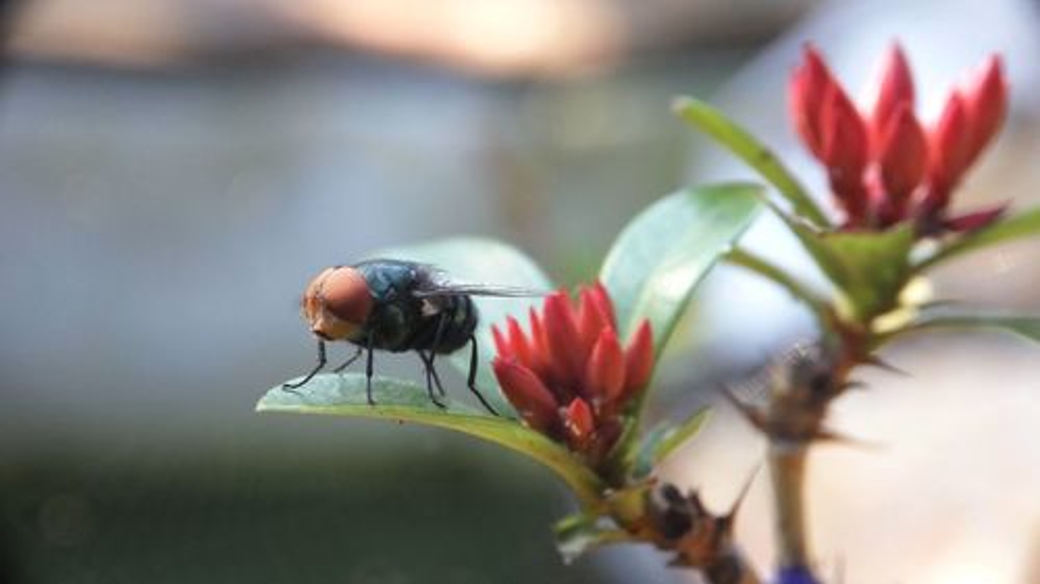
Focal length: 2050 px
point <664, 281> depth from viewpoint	10.3 centimetres
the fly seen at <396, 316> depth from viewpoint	10.0 centimetres
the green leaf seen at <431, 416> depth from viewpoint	9.0 centimetres
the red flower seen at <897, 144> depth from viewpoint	10.2 centimetres
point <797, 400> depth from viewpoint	10.7 centimetres
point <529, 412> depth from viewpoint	9.3 centimetres
